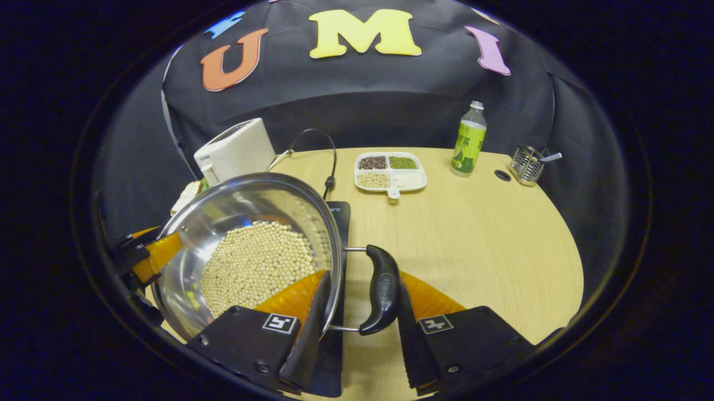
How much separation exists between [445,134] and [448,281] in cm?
56.4

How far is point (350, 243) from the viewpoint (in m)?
0.289

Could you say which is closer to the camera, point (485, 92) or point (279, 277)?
point (279, 277)

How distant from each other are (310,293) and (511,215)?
419 mm

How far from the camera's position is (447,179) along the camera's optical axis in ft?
1.284

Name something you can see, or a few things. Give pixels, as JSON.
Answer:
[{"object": "induction cooktop", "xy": [342, 221]}]

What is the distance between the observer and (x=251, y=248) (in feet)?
0.654

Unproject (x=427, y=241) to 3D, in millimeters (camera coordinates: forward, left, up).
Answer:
(278, -114, -69)

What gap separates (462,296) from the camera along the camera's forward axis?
0.197m

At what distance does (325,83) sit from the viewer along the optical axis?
16.45 inches

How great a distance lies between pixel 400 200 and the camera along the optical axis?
0.353 metres

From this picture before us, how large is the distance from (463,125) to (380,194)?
26.5 cm

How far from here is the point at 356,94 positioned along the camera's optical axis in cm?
45.2

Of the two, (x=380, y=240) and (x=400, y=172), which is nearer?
(x=380, y=240)

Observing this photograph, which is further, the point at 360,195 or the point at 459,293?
the point at 360,195

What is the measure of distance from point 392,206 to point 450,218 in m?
0.117

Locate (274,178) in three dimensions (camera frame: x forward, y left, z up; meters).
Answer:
(0.192, 0.100, 0.036)

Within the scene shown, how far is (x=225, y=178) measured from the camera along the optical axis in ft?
1.005
